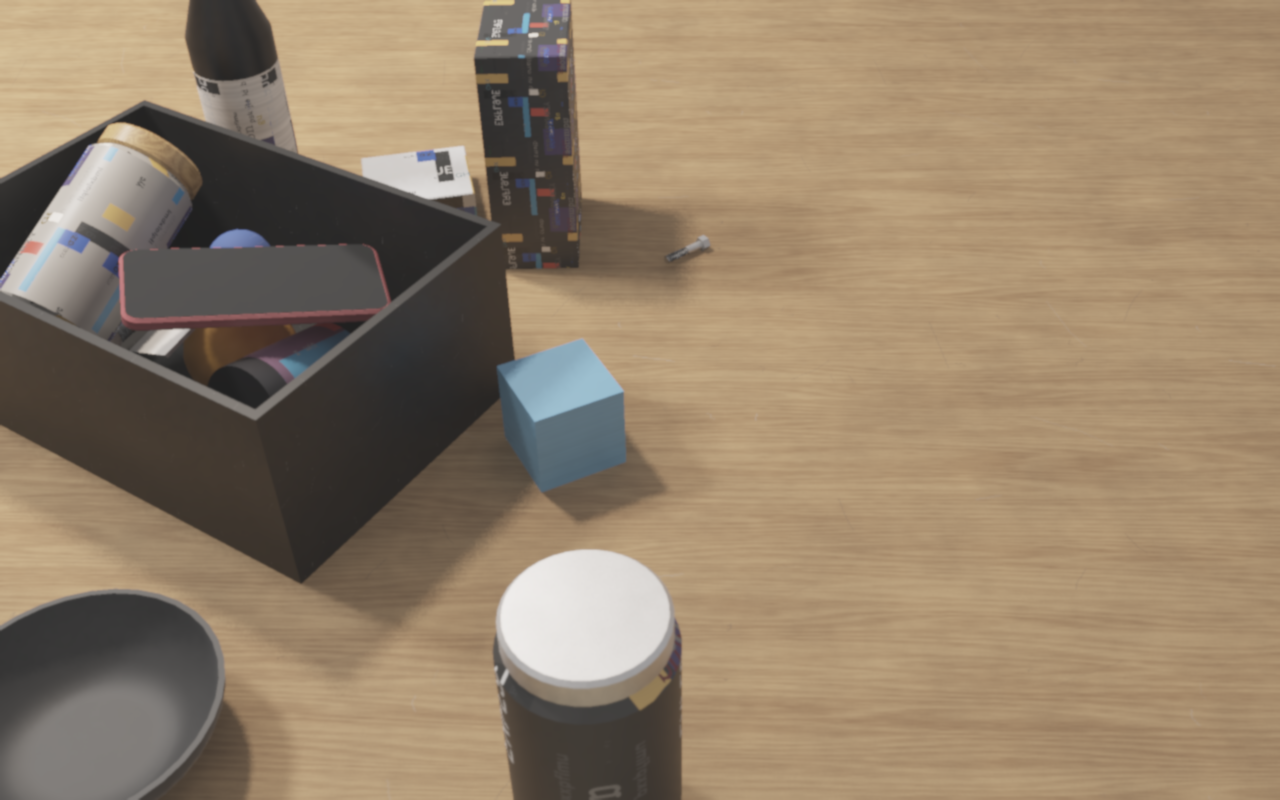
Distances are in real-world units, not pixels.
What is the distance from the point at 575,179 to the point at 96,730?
0.472 m

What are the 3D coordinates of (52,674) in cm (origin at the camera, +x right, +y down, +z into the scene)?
(-29.6, 13.8, 66.8)

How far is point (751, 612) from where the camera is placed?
704 mm

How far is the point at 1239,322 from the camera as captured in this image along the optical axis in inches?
34.84

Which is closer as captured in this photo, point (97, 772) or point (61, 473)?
point (97, 772)

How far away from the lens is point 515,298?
0.921 m

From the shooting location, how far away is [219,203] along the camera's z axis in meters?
0.910

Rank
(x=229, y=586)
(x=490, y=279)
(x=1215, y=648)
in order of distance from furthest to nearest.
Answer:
1. (x=490, y=279)
2. (x=229, y=586)
3. (x=1215, y=648)

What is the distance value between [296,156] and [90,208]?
12.7cm

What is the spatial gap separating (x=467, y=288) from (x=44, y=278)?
24.4 centimetres

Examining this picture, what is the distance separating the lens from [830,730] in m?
0.647

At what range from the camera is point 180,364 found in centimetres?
86.8

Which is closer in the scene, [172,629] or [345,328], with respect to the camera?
[172,629]

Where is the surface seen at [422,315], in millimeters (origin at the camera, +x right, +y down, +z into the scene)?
(-121, -47, 737)

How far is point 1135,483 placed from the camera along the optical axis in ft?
2.533

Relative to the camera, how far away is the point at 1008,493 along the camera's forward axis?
768 mm

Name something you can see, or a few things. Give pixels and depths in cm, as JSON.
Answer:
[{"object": "bolt", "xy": [698, 245], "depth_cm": 95.4}, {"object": "jar", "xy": [102, 226], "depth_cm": 78.2}]

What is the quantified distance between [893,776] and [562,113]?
468 mm
